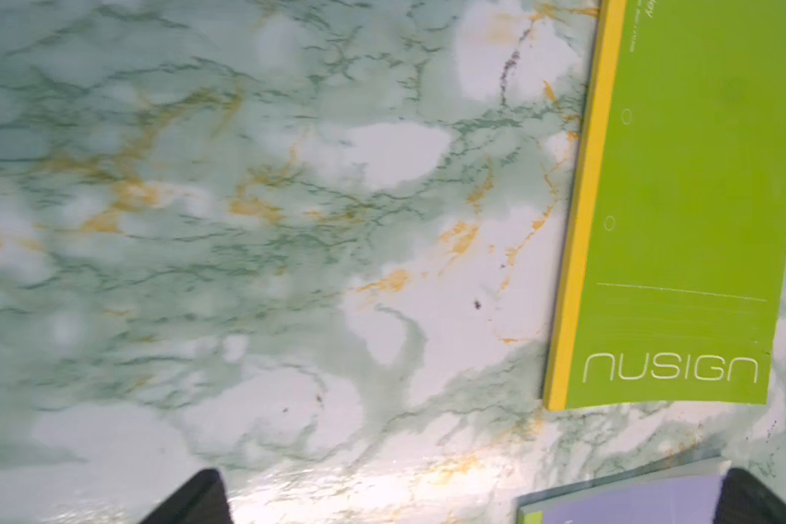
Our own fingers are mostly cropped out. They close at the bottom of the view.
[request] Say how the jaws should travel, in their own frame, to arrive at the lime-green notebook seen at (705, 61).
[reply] 12.6 centimetres right, then 3.5 centimetres up, then 20.3 centimetres forward
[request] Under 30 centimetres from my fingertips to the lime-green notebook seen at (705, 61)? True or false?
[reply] true
